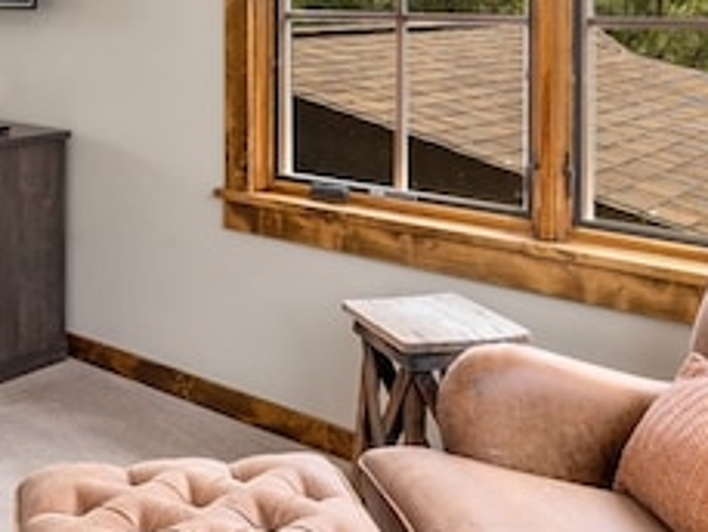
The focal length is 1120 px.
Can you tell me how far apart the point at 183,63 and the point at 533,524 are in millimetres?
2072

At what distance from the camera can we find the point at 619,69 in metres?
2.87

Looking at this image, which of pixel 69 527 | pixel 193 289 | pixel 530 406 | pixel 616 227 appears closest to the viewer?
pixel 69 527

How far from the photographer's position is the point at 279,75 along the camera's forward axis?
11.0ft

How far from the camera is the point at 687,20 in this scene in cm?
275

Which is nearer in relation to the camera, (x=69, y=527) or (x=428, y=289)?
(x=69, y=527)

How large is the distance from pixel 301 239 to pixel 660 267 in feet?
3.25

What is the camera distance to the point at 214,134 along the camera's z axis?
11.3 feet

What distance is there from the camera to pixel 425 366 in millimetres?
2472

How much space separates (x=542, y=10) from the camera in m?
2.85

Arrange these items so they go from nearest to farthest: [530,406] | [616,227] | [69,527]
[69,527]
[530,406]
[616,227]

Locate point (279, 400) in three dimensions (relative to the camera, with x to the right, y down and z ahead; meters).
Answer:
(-0.23, 0.39, 3.39)

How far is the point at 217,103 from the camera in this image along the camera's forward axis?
3.41 meters

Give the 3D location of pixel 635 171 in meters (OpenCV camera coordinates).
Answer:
(0.66, -0.24, 2.90)

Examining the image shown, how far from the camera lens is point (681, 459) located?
1.90 m

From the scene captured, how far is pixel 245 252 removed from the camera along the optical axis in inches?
135

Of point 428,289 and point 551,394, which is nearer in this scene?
point 551,394

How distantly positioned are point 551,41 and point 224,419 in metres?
1.48

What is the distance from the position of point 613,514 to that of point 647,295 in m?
0.90

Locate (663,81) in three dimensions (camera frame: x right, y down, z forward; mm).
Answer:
(706, -442, 2822)

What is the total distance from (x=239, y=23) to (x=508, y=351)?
5.07 ft

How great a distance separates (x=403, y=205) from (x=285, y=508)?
148cm

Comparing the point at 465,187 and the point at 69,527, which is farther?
the point at 465,187
